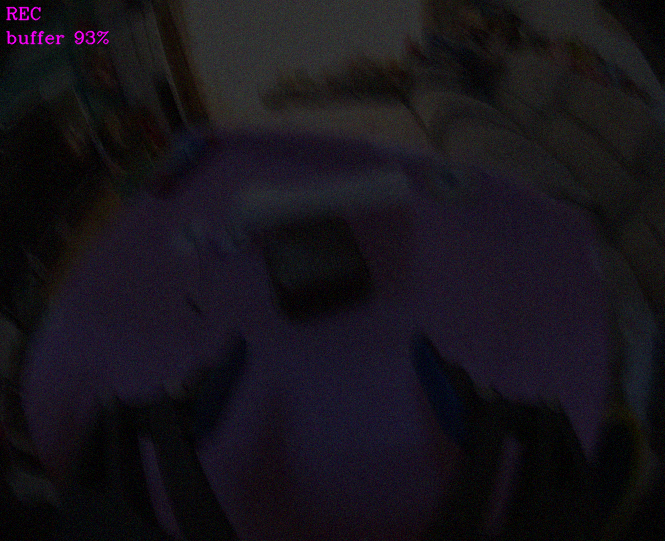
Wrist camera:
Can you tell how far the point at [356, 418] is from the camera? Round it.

5 inches.

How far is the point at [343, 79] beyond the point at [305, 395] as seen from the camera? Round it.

66 inches.

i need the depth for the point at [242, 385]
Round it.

6 inches.

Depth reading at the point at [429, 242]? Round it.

7 inches.

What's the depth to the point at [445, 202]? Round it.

8 inches.

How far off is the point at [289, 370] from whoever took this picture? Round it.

6 inches.

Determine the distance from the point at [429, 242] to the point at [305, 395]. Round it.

6 inches.

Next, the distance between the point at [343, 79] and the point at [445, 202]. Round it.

91 inches.

